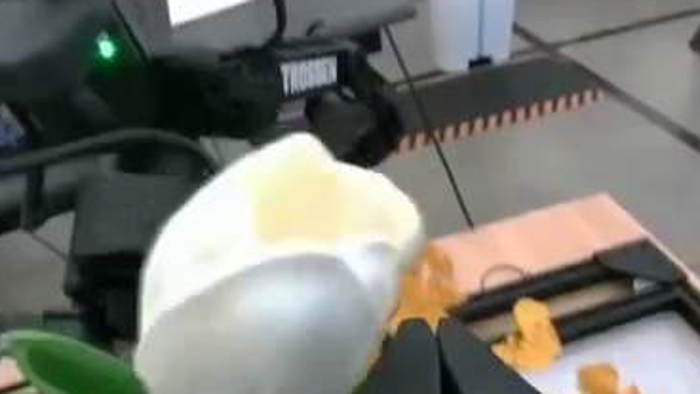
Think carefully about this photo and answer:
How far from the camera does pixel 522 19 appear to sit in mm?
3444

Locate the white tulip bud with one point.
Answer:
[274,288]

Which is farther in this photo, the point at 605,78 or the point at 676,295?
the point at 605,78

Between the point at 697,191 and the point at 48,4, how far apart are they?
2.214 meters

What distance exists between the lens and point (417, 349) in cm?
8.9

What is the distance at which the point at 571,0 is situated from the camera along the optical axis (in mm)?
3603

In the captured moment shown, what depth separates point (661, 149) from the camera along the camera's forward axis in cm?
229.5

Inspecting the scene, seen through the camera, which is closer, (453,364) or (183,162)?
(453,364)

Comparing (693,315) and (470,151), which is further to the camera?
(470,151)

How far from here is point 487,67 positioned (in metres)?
3.001

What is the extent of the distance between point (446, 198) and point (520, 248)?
1.583 meters

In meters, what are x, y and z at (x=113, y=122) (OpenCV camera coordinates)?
(-0.114, -0.035, 0.306)

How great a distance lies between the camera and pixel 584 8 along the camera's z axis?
11.491 ft

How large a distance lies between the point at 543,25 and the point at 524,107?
94.1 cm

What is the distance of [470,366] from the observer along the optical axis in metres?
0.082

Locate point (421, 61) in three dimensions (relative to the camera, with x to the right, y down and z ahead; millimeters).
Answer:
(360, -668, 3124)

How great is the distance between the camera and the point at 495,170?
7.581ft

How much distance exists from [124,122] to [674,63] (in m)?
3.073
